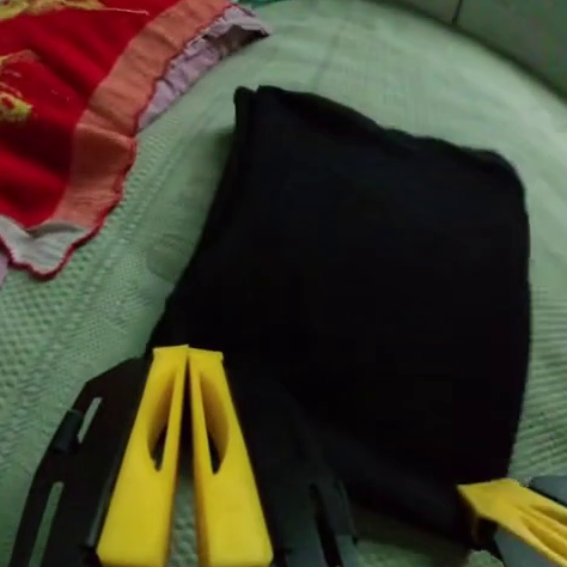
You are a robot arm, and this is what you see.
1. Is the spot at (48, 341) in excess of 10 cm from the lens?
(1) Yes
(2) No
(1) Yes
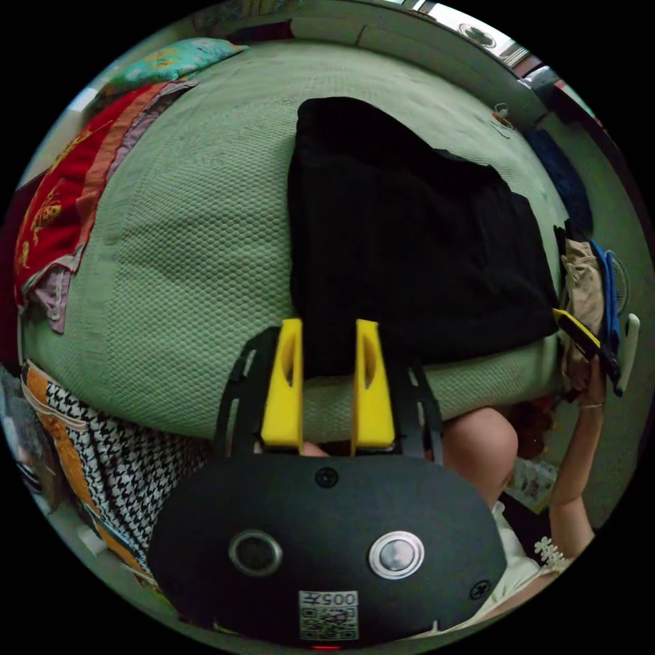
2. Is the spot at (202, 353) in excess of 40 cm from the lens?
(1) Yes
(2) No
(2) No
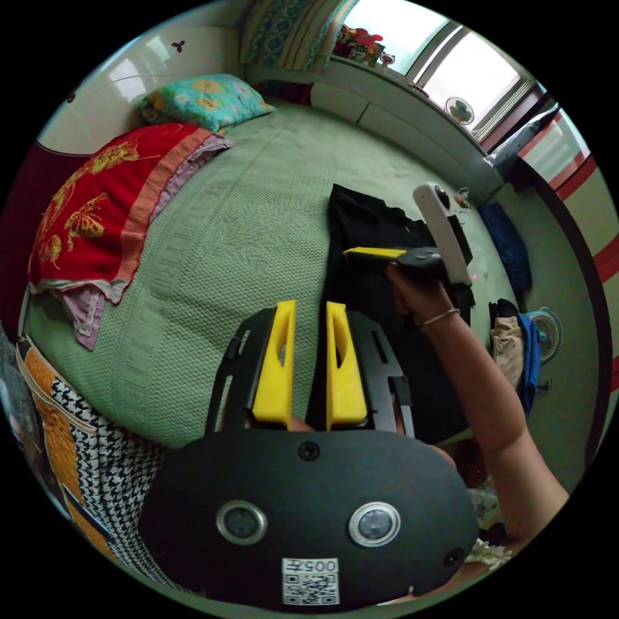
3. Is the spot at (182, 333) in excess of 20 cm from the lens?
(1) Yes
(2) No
(1) Yes
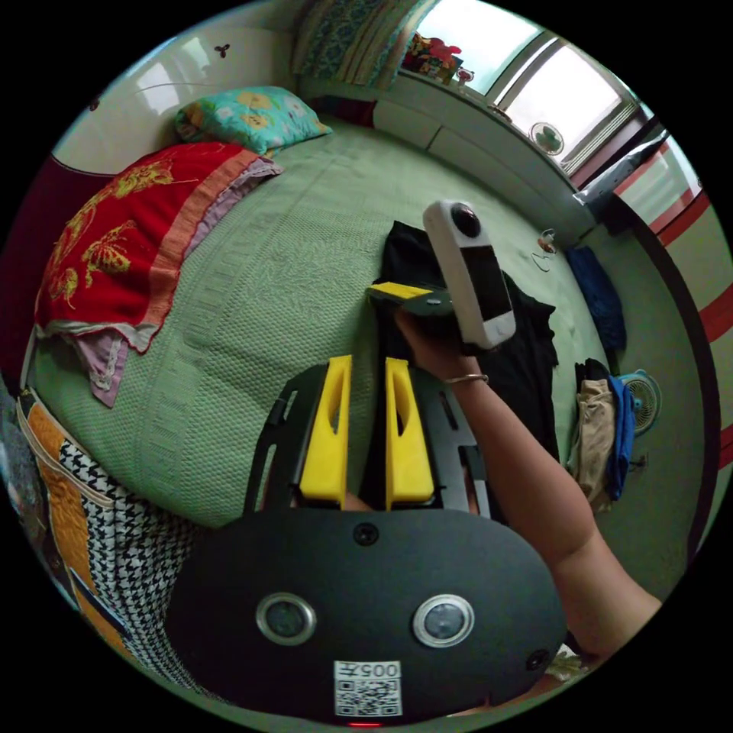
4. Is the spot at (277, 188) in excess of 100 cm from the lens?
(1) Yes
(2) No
(2) No
